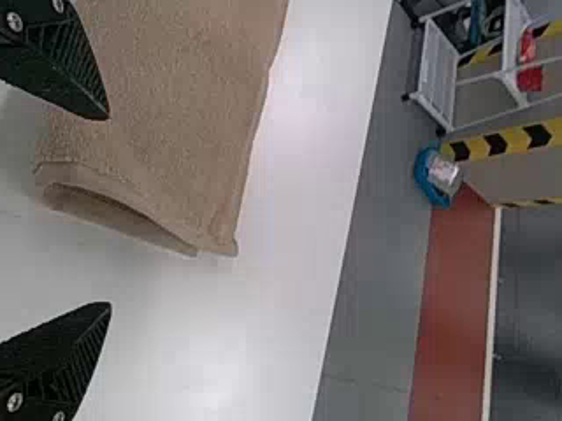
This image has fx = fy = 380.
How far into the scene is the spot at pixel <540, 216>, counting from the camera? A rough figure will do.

3.5 m

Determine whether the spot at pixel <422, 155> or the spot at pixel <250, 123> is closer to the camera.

the spot at pixel <250, 123>

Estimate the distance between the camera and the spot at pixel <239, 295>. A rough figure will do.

0.3 m

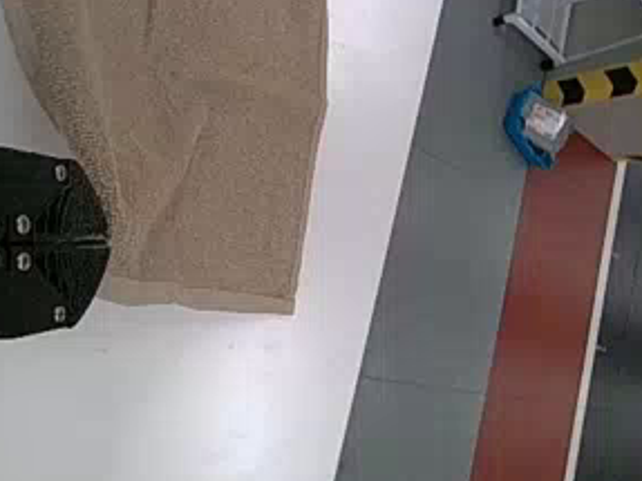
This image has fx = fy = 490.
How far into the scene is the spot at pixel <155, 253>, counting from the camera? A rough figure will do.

0.3 m

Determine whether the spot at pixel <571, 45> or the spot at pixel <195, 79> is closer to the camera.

the spot at pixel <195, 79>

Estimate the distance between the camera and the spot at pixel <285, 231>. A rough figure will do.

0.4 m

